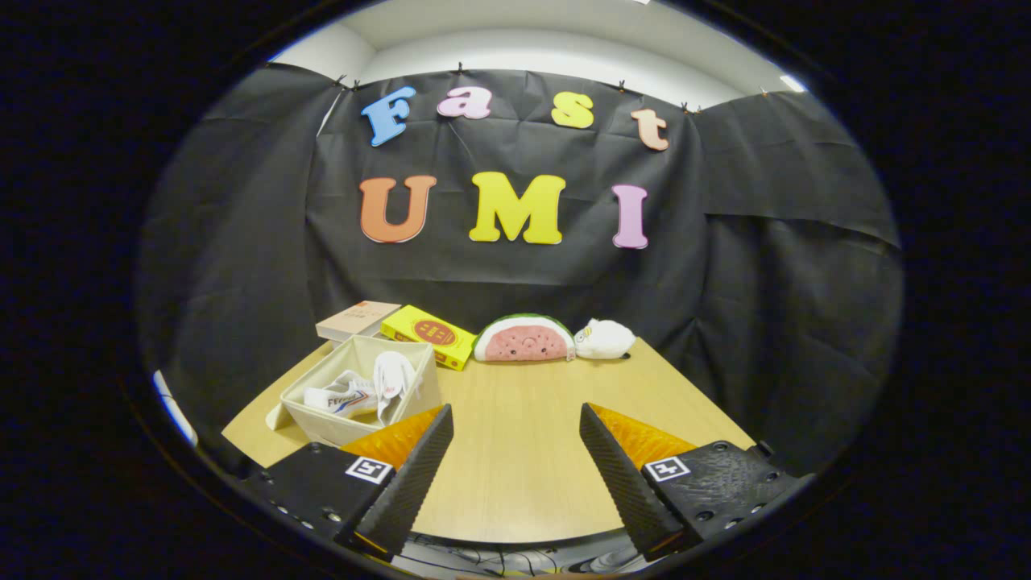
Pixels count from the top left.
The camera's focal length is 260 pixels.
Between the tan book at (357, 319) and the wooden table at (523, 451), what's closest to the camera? Pretty sure it's the wooden table.
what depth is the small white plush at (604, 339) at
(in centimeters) About 74.2cm from the camera.
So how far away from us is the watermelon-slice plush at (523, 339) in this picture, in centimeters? Estimated at 71.7cm.
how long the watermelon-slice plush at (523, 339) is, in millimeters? About 272mm.
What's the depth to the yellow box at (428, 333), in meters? 0.702m, roughly.
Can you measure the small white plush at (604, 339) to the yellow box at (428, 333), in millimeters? Straight line: 515mm.
